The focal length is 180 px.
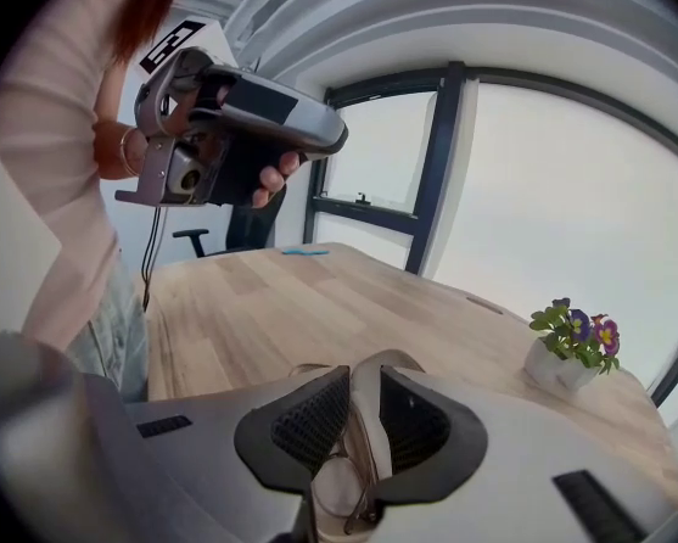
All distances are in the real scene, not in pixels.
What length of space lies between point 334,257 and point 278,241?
2.742 ft

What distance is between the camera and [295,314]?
1.074 feet

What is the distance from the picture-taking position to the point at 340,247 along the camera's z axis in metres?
0.811

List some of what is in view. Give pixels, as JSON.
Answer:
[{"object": "glasses", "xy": [326, 486]}]

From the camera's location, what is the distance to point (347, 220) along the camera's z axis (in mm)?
1230

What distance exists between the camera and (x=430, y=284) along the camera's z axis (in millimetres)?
553

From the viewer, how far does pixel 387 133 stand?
0.905 metres

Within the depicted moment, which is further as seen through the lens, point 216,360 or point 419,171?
point 419,171

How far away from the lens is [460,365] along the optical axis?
24.0 cm

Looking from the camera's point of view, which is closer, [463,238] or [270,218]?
[463,238]

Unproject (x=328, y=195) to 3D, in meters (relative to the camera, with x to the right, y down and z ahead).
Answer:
(-0.089, -0.579, 1.350)

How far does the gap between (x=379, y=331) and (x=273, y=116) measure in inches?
12.55

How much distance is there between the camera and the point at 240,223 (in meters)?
1.148

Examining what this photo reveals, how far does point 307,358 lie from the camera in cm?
23.9

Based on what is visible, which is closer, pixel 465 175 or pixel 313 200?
pixel 465 175

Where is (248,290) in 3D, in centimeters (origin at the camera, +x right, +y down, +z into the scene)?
(-19.6, 4.0, 38.2)

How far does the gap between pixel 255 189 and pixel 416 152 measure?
99.8cm

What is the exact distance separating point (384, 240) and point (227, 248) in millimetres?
1073
